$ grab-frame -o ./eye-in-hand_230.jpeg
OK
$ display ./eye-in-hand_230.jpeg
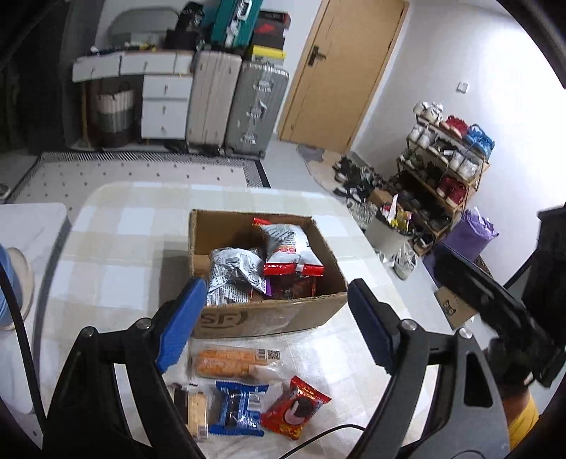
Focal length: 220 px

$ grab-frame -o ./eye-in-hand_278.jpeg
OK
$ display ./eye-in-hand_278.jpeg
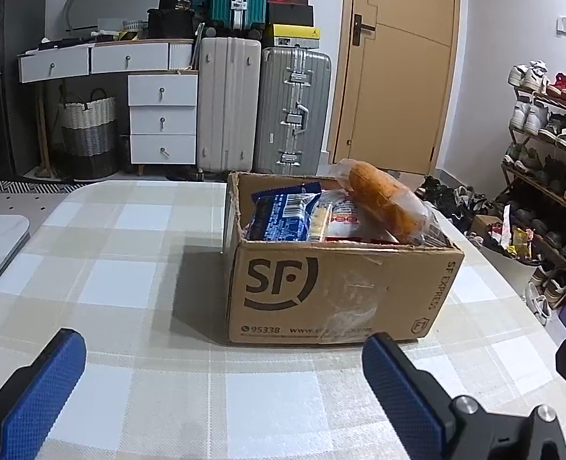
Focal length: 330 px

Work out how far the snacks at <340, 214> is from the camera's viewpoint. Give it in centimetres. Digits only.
30.9
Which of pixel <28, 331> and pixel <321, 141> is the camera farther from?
pixel <321, 141>
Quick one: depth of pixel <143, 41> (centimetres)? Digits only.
135.0
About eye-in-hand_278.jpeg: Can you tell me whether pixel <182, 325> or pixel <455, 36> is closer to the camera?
pixel <182, 325>
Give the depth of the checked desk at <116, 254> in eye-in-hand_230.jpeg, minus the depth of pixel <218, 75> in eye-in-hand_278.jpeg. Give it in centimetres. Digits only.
-118.5
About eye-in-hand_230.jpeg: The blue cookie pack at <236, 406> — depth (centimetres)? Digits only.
18.9
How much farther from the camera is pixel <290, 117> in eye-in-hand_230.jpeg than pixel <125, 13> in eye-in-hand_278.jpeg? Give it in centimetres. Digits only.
58.1
